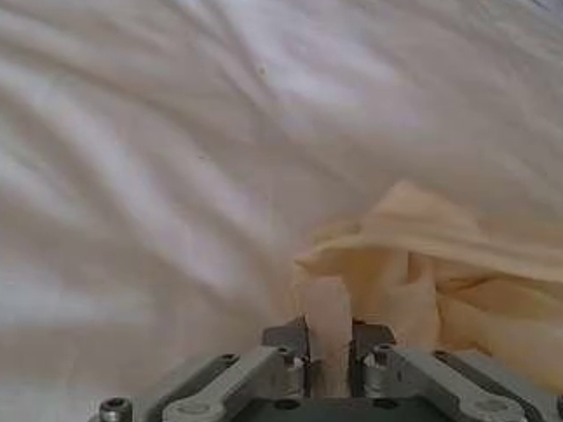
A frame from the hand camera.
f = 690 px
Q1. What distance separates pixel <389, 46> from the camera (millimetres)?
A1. Roughly 449 millimetres

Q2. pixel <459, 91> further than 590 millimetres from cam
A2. No

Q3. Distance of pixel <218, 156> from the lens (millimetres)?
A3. Roughly 277 millimetres

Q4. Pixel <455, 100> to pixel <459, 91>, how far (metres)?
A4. Roughly 0.014 metres

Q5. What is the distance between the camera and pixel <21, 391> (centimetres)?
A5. Roughly 15.9 centimetres

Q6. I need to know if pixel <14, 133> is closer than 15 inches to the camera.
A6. Yes

